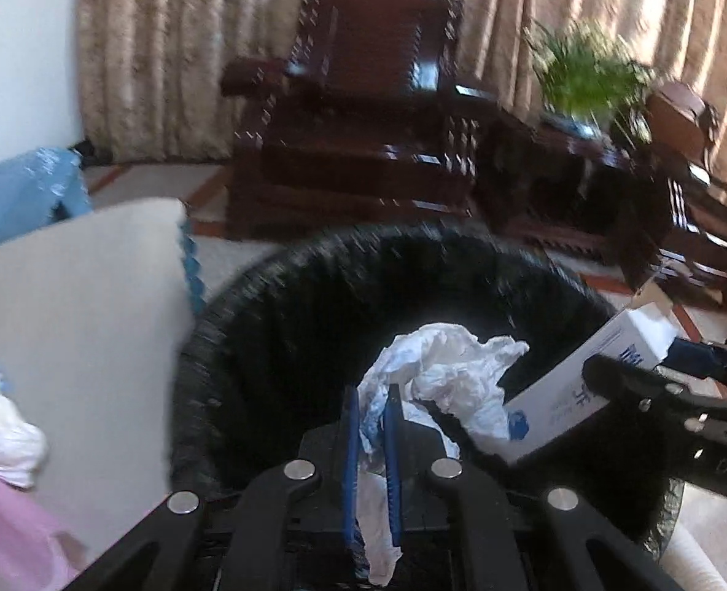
**Question:** what is distance between the white table near (63,323) and the dark armchair near (364,108)
In feet, please. Round it.
**Answer:** 5

**Question:** Give me the range from the camera to the surface at (467,54). In feet, please. Round it.
**Answer:** 5

**Question:** Is the white table near (63,323) farther from the camera than the dark armchair near (364,108)?
**Answer:** no

**Question:** Roughly how far is the green plant near (585,71) from the surface at (153,120) in the actual scene in feet? Round it.
**Answer:** 7

